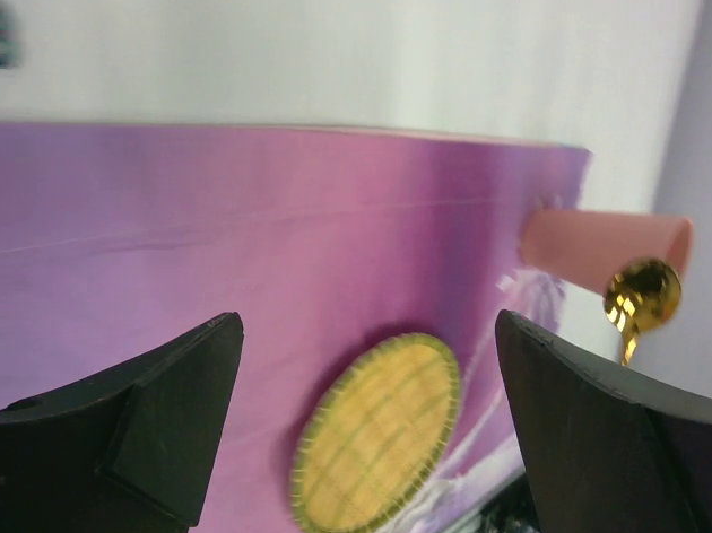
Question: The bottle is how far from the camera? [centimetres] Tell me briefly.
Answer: I can't tell, because I don't see any bottle.

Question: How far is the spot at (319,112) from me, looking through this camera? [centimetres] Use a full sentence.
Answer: As far as I can tell, the spot at (319,112) is 25.8 centimeters from the camera.

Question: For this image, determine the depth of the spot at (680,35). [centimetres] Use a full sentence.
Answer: Along the camera's viewing axis, the spot at (680,35) is 56.5 centimeters out.

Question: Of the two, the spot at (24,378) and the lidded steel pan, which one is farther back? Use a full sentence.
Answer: I'd need a view that shows the lidded steel pan, and this one doesn't.

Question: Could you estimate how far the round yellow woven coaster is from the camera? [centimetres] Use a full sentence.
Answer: The camera sees the round yellow woven coaster at a depth of 36.0 centimeters.

